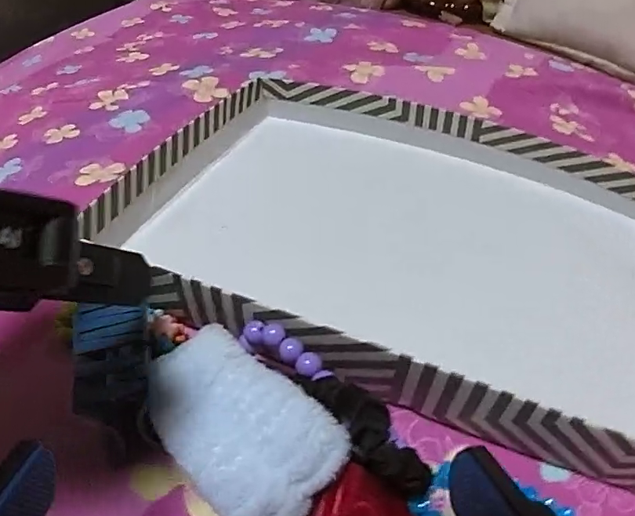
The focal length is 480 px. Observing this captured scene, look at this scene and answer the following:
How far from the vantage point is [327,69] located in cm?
47.9

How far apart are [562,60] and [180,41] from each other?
0.557 m

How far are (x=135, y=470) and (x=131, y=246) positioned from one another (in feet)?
0.466

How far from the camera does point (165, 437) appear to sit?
0.492 ft

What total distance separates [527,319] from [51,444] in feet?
0.787

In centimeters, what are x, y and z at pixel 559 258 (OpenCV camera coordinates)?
(15.1, -0.3, 27.1)

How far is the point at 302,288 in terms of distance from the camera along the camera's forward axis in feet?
0.809

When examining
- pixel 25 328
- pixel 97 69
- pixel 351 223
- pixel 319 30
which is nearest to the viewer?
pixel 25 328

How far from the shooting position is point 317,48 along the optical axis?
1.853 ft

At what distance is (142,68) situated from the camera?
0.535 m

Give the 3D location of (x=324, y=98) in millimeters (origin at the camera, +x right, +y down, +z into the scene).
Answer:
(8, -127, 367)

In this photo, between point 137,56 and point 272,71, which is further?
point 137,56

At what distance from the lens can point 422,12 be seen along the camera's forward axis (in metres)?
0.880

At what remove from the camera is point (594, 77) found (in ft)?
1.843

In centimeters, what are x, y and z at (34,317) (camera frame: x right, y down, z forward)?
(-15.5, 3.0, 23.1)

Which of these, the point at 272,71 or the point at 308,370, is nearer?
the point at 308,370

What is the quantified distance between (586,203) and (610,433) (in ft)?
0.722

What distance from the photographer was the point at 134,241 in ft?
0.899

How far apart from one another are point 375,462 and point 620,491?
12.4 centimetres

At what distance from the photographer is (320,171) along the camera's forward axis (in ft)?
1.087

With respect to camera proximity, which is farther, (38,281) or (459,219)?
(459,219)

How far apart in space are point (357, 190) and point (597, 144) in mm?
275

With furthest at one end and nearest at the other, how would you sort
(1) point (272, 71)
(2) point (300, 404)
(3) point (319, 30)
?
(3) point (319, 30), (1) point (272, 71), (2) point (300, 404)
